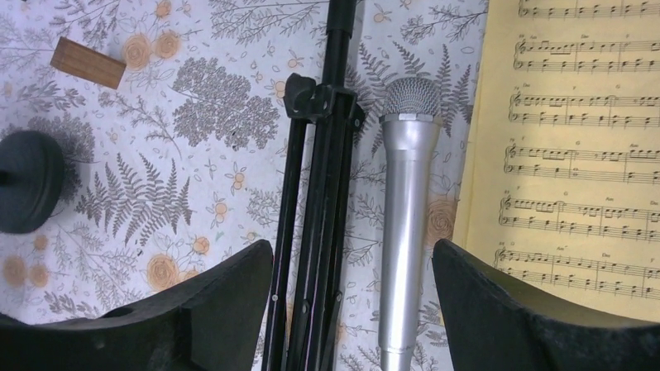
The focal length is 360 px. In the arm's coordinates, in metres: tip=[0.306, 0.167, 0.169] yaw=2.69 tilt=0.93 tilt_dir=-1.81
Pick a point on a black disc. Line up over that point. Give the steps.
Black disc: at (32, 165)
Spot straight below the gripper: (399, 229)
Offset right in the image ≈ -0.370 m
Offset up in the image ≈ 0.060 m
Image right, in the arm's axes = (cos(yaw), sin(yaw)) = (cos(2.69), sin(2.69)) = (-0.900, 0.436)
Image up, in the arm's axes = (-sin(yaw), cos(yaw)) = (-0.436, -0.900)
Move = offset right × image right + offset up × image up = -0.370 × (-0.900, 0.436) + 0.060 × (-0.436, -0.900) = (0.307, -0.215) m
New position = tip + move = (0.306, 0.167) + (0.307, -0.215) = (0.613, -0.048) m
Length of the move = √(0.307² + (-0.215)²) = 0.375 m
Already lined up (within 0.02 m)? 0.375 ≥ 0.02, so no
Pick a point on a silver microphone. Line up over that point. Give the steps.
Silver microphone: at (410, 120)
Spot straight below the gripper: (399, 229)
Offset right in the image ≈ 0.010 m
Offset up in the image ≈ 0.080 m
Image right, in the arm's axes = (cos(yaw), sin(yaw)) = (cos(2.69), sin(2.69)) = (-0.900, 0.436)
Image up, in the arm's axes = (-sin(yaw), cos(yaw)) = (-0.436, -0.900)
Move = offset right × image right + offset up × image up = 0.010 × (-0.900, 0.436) + 0.080 × (-0.436, -0.900) = (-0.044, -0.068) m
New position = tip + move = (0.306, 0.167) + (-0.044, -0.068) = (0.262, 0.099) m
Length of the move = √((-0.044)² + (-0.068)²) = 0.081 m
Already lined up (within 0.02 m)? 0.081 ≥ 0.02, so no
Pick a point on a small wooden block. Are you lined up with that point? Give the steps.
Small wooden block: at (78, 61)
Spot straight below the gripper: (399, 229)
Offset right in the image ≈ -0.305 m
Offset up in the image ≈ 0.159 m
Image right, in the arm's axes = (cos(yaw), sin(yaw)) = (cos(2.69), sin(2.69)) = (-0.900, 0.436)
Image up, in the arm's axes = (-sin(yaw), cos(yaw)) = (-0.436, -0.900)
Move = offset right × image right + offset up × image up = -0.305 × (-0.900, 0.436) + 0.159 × (-0.436, -0.900) = (0.205, -0.276) m
New position = tip + move = (0.306, 0.167) + (0.205, -0.276) = (0.511, -0.109) m
Length of the move = √(0.205² + (-0.276)²) = 0.344 m
Lined up (within 0.02 m)? 0.344 ≥ 0.02, so no
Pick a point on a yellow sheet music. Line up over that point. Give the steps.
Yellow sheet music: at (581, 206)
Spot straight below the gripper: (399, 229)
Offset right in the image ≈ 0.134 m
Offset up in the image ≈ 0.017 m
Image right, in the arm's axes = (cos(yaw), sin(yaw)) = (cos(2.69), sin(2.69)) = (-0.900, 0.436)
Image up, in the arm's axes = (-sin(yaw), cos(yaw)) = (-0.436, -0.900)
Move = offset right × image right + offset up × image up = 0.134 × (-0.900, 0.436) + 0.017 × (-0.436, -0.900) = (-0.128, 0.043) m
New position = tip + move = (0.306, 0.167) + (-0.128, 0.043) = (0.178, 0.210) m
Length of the move = √((-0.128)² + 0.043²) = 0.135 m
Already lined up (within 0.02 m)? 0.135 ≥ 0.02, so no
